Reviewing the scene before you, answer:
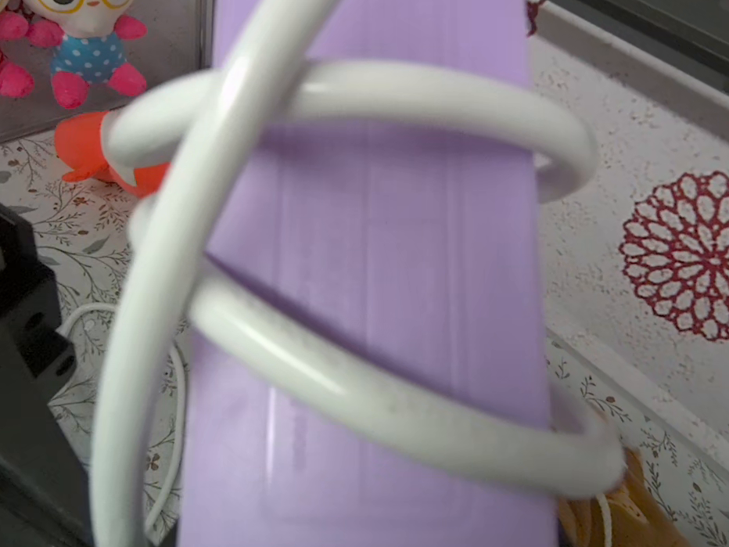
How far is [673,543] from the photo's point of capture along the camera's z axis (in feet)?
1.363

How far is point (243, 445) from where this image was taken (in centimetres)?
7.4

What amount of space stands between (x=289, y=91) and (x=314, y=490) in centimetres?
5.0

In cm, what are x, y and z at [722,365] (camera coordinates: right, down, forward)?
(37.6, 8.8, 56.0)

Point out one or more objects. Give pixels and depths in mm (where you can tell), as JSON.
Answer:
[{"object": "power strip", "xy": [368, 272], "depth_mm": 77}, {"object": "cord", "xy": [353, 91]}]

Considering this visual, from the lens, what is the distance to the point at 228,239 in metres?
0.076

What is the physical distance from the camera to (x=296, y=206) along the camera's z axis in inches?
3.04

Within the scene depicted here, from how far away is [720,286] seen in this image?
52.5 cm

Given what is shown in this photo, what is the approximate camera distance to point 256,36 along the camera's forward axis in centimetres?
6.1

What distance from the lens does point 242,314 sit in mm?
71

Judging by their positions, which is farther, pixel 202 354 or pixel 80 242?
pixel 80 242

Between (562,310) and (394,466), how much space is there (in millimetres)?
624

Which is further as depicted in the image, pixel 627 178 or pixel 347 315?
pixel 627 178

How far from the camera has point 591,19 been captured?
0.390 metres

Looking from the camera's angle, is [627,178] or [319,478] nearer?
[319,478]

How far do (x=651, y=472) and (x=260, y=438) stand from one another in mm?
591

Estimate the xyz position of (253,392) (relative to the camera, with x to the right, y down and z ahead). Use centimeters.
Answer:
(-1.5, 1.5, 7.5)

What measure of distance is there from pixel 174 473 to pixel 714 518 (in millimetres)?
513
